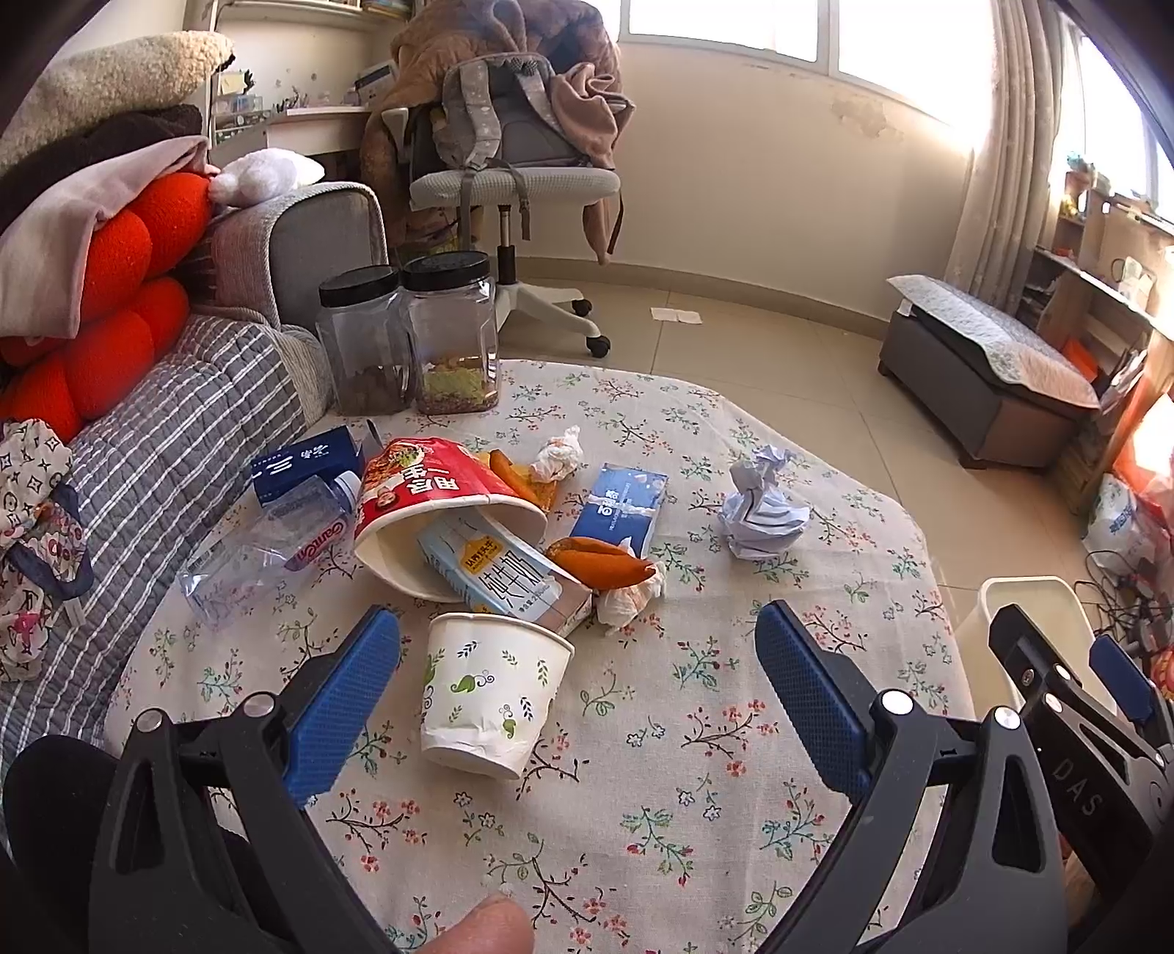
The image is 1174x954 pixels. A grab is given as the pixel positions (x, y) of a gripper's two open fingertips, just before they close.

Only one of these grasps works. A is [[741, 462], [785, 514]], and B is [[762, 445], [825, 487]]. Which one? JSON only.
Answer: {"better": "A", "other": "misses"}

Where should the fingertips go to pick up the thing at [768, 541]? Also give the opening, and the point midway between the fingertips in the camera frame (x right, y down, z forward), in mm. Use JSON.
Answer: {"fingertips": [[722, 476], [817, 528]], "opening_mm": 82, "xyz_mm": [139, 11, 309]}

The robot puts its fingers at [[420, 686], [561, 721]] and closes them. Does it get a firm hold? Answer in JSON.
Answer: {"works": true}

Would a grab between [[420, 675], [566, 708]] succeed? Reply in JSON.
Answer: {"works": true}

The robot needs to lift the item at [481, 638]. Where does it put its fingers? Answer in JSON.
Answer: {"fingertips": [[419, 684], [572, 707]]}

